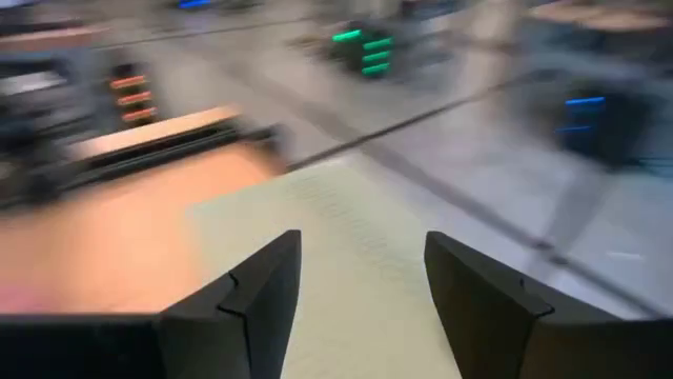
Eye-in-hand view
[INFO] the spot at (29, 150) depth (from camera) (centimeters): 51.9
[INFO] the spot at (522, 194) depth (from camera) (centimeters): 197.6
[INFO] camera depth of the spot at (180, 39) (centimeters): 433.0
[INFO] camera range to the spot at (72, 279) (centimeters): 44.4
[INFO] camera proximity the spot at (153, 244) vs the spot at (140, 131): spot at (153, 244)
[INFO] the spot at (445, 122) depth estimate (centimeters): 269.4
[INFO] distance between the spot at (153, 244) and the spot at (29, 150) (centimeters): 24.8
